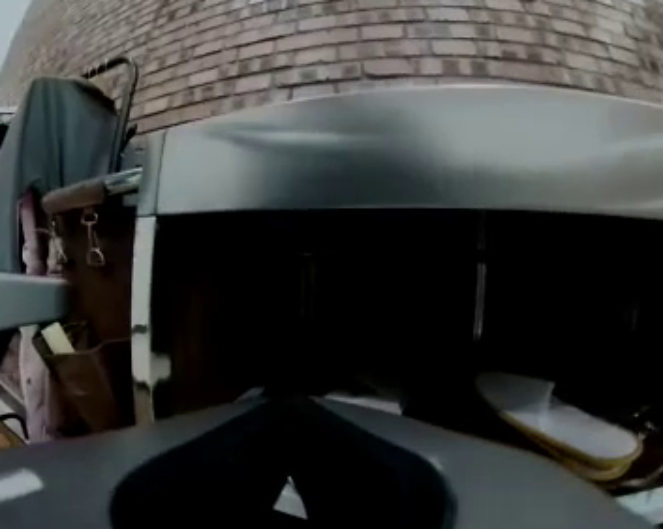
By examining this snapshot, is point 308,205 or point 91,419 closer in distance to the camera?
point 308,205

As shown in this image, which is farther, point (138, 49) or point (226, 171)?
point (138, 49)

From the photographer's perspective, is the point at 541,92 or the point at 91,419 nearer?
the point at 541,92

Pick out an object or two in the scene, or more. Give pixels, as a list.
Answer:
- slipper (555, 423)

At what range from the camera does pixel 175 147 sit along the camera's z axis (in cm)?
20.2

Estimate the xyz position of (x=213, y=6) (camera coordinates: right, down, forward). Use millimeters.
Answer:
(-393, -919, 727)

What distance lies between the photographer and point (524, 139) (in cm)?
14.1

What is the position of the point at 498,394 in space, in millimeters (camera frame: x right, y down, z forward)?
(236, 181, 356)

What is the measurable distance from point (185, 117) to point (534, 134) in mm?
904

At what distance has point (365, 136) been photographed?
0.164 metres

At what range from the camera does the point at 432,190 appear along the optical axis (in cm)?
15.5

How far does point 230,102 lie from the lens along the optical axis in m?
0.709

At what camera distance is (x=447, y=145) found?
0.152m

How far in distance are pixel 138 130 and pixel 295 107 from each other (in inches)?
36.58

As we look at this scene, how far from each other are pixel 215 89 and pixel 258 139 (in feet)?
2.472

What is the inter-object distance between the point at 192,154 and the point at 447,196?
0.186 metres

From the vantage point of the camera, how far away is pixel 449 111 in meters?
0.151

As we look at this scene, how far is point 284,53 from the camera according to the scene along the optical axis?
2.238 ft
